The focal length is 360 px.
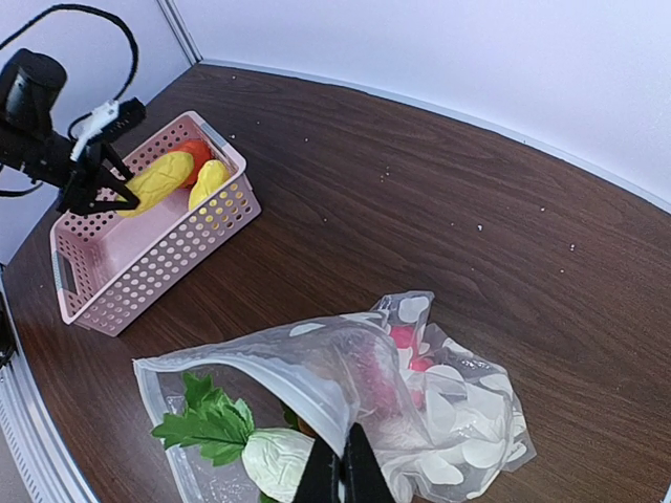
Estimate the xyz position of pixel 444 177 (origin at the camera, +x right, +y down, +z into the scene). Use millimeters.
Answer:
(129, -89, 424)

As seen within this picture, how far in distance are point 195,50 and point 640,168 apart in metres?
0.96

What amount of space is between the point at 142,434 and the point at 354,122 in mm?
508

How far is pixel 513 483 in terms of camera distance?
0.24 metres

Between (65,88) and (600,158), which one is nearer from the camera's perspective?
(600,158)

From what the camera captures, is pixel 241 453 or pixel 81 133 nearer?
pixel 241 453

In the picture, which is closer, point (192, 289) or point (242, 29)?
point (192, 289)

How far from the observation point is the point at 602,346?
0.28 meters

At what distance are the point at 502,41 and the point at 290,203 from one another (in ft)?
1.13

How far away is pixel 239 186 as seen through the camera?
39.4cm

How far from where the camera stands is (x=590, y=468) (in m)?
0.23

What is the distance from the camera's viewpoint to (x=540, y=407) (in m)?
0.27

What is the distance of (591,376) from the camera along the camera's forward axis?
10.68 inches

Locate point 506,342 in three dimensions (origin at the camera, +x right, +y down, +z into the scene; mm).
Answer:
(161, 90, 311)

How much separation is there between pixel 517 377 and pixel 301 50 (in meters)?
0.61

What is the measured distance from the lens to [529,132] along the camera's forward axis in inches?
17.07

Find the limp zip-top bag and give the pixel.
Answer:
[440, 398]

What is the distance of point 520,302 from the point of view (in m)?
0.33
